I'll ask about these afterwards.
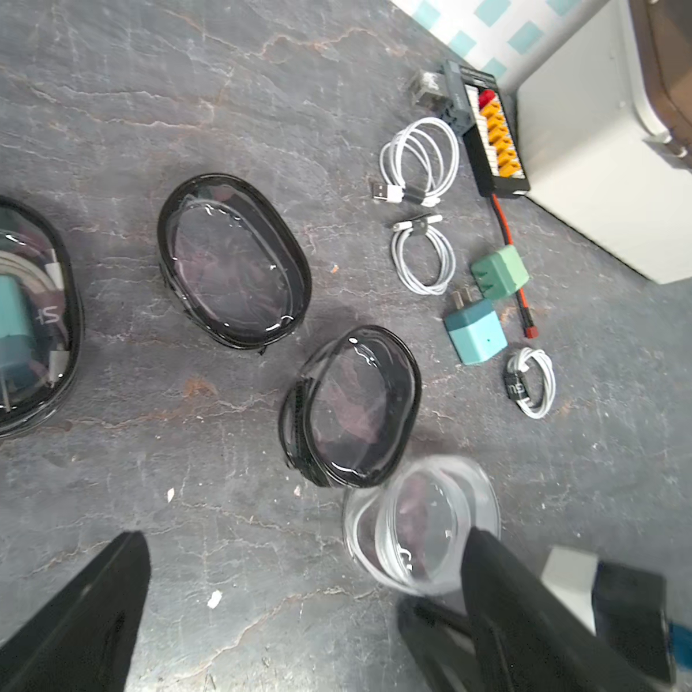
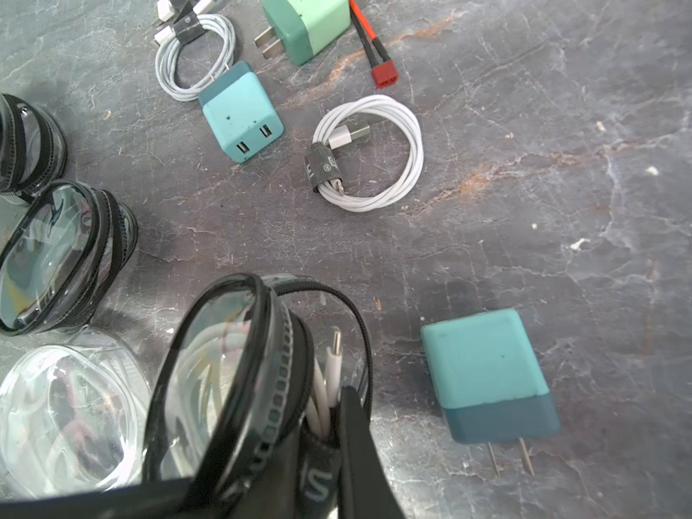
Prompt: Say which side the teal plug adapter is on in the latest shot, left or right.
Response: Left

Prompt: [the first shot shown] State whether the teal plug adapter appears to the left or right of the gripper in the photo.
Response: Right

